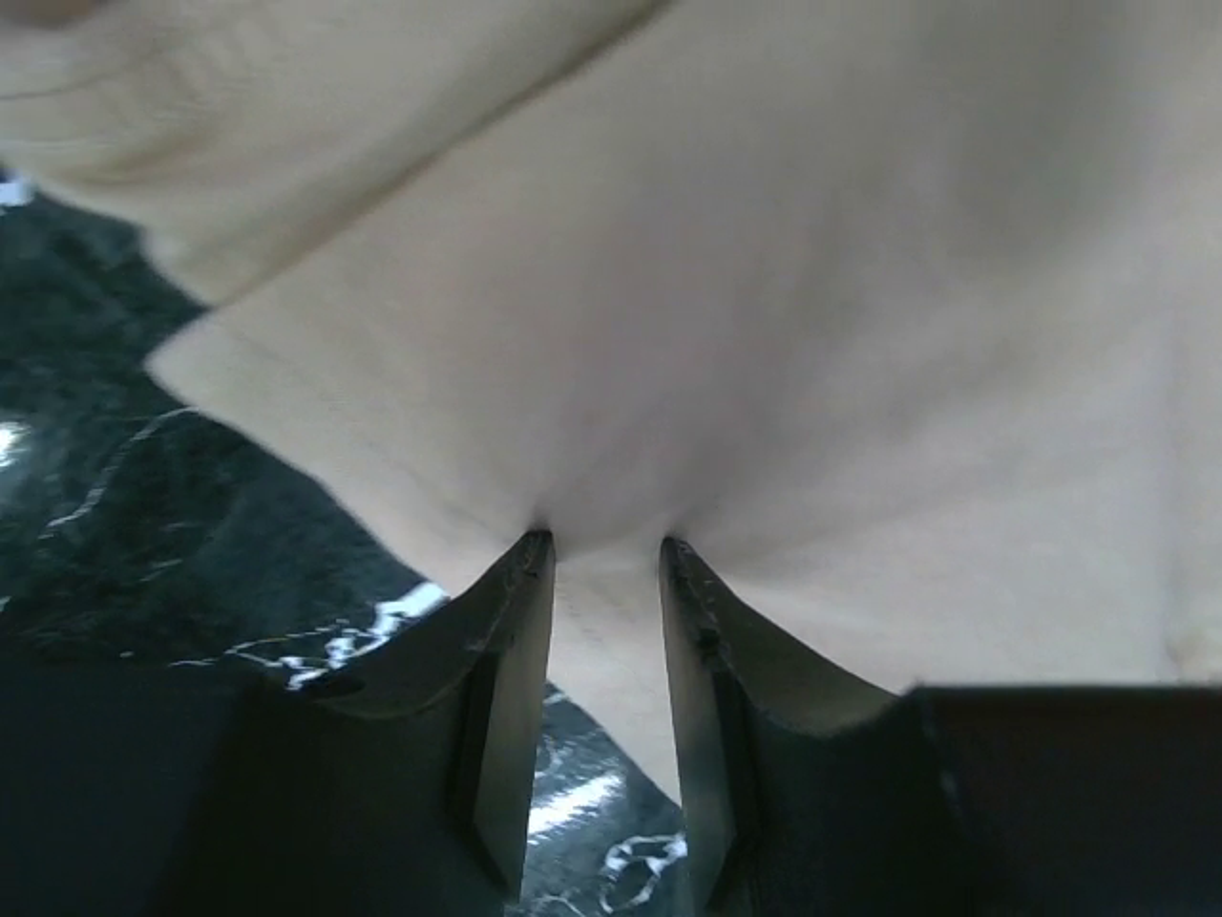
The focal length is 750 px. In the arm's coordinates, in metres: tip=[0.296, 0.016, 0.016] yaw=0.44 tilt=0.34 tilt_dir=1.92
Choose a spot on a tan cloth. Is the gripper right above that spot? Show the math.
Tan cloth: at (829, 291)
Spot straight below the gripper: (603, 545)
Error right in the image ≈ 0.038 m
Error up in the image ≈ 0.055 m
Image right, in the arm's axes = (cos(yaw), sin(yaw)) = (cos(0.44), sin(0.44)) = (0.905, 0.426)
Image up, in the arm's axes = (-sin(yaw), cos(yaw)) = (-0.426, 0.905)
Move = error right × image right + error up × image up = 0.038 × (0.905, 0.426) + 0.055 × (-0.426, 0.905) = (0.011, 0.066) m
New position = tip + move = (0.296, 0.016) + (0.011, 0.066) = (0.307, 0.082) m
Distance to move = √(0.011² + 0.066²) = 0.067 m
Lined up (within 0.02 m)? 0.067 ≥ 0.02, so no
